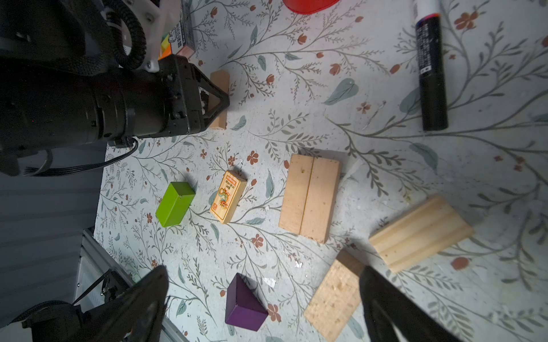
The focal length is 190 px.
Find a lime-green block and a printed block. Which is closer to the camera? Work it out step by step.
Lime-green block: at (175, 204), depth ≈ 28.1 cm
Printed block: at (227, 196), depth ≈ 24.4 cm
Compare the depths: 24.4 < 28.1
Closer: printed block
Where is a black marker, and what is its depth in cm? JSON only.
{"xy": [431, 74], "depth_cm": 14.4}
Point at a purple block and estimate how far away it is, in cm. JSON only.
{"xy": [244, 305], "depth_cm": 21.2}
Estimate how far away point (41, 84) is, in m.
0.12
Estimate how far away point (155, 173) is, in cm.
36.1
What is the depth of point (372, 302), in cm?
8.6
